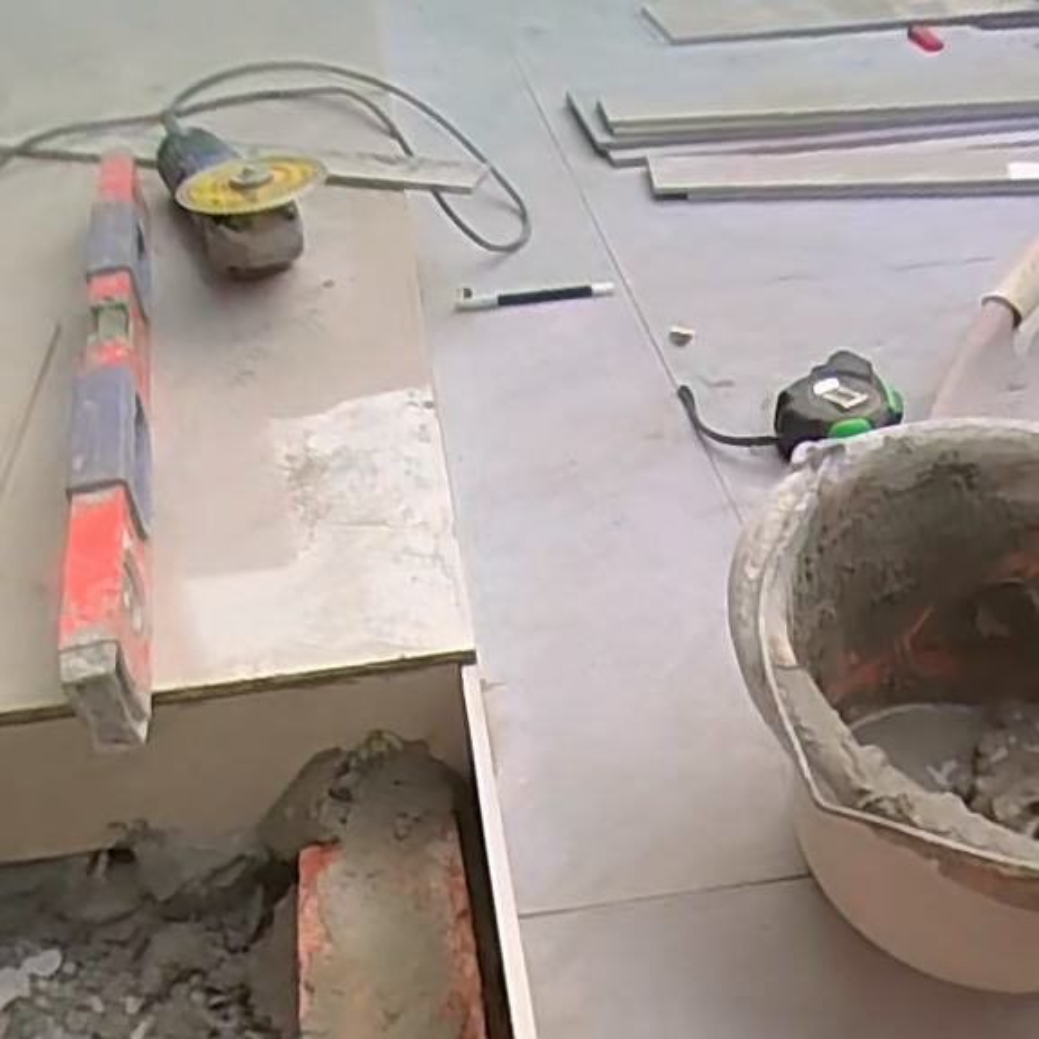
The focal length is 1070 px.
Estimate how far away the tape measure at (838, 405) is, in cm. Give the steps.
Endpoints: (774, 438), (900, 396)
True span ≈ 9.6 cm
Apparent span = √((900 - 774)² + (438 - 396)²) = 133 px
Distance from the camera = focal length · true span / apparent span = 1070 · 9.6 / 133 = 77.2 cm
